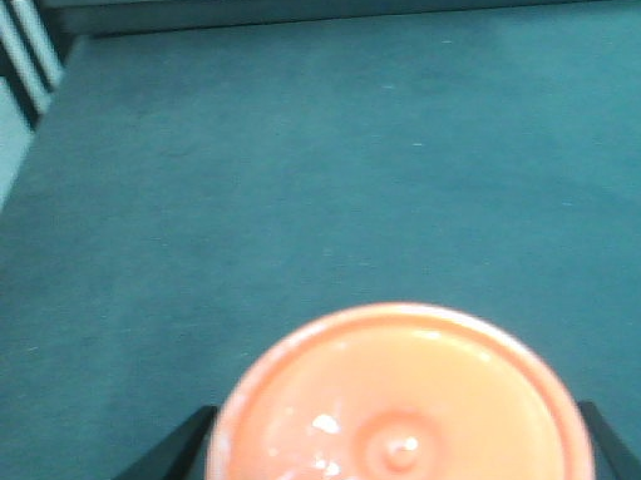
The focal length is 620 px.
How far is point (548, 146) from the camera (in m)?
0.656
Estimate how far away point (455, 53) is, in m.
0.784
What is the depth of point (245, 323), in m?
0.516
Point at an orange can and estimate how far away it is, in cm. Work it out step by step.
Location: (399, 453)
Opposite edges: (210, 449), (590, 449)
Size in pixels = 590 - 210 = 380 px
Actual size: about 5.4 cm
Distance = focal length * actual size / size in pixels = 620 * 5.4 / 380 = 8.8 cm
